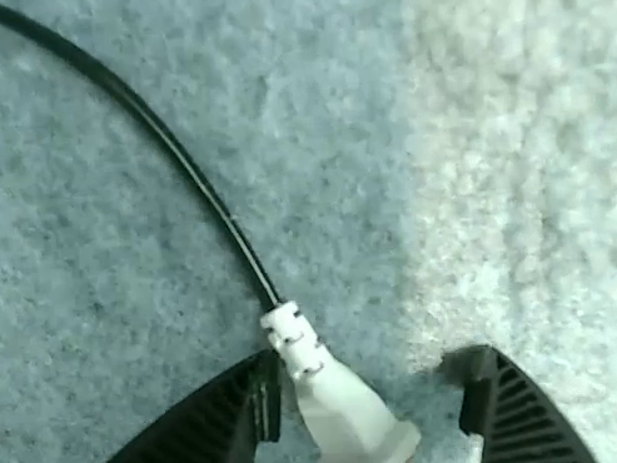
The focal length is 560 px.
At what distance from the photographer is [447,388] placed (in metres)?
0.13

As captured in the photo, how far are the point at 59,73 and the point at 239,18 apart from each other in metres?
0.04

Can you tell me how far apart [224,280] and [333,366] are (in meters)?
0.03

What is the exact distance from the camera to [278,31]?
0.11 metres

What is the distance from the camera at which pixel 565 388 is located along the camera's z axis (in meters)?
0.12

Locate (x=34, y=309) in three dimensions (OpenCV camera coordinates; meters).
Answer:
(-0.070, 0.020, 0.146)

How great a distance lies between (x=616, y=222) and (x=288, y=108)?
0.07 m

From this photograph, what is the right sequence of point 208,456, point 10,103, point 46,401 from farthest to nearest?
point 46,401, point 10,103, point 208,456

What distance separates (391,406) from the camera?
133mm

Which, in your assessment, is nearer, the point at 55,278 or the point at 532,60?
the point at 532,60

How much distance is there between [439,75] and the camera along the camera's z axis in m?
0.11

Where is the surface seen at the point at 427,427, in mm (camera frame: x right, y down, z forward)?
(28, 47, 133)

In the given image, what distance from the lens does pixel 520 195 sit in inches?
4.37

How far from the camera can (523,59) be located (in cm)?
10.3

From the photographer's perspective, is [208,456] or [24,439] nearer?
[208,456]

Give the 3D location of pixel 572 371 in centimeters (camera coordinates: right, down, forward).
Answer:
(5.7, 3.0, 12.0)

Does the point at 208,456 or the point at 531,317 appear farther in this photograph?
the point at 531,317

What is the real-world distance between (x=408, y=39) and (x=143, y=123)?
5.7 centimetres

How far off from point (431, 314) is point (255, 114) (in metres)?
0.06

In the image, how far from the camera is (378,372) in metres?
0.13

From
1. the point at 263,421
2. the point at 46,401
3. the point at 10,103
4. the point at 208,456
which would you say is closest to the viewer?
the point at 208,456

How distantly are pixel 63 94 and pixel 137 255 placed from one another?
0.04m

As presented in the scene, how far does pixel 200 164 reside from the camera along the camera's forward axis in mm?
123
